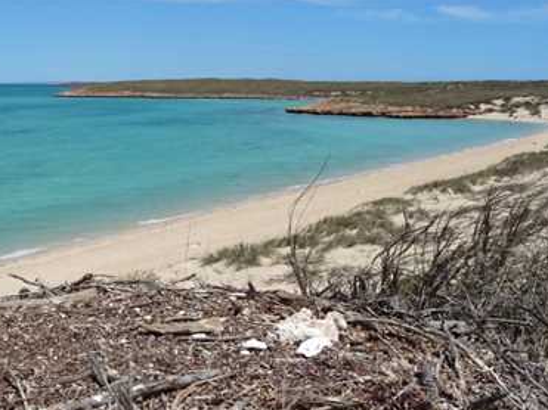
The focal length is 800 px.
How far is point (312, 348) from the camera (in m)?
3.697
